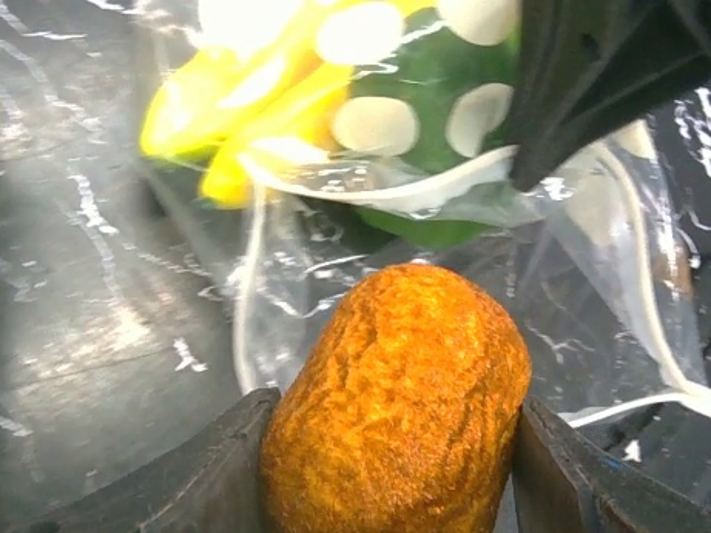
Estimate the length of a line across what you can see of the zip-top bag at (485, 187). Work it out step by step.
Physical span ~ 20.4 cm
Edges: (155, 187), (665, 187)
Apparent span = 665 - 155 = 510 px
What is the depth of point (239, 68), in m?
0.235
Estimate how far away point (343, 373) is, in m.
0.119
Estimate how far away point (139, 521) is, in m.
0.077
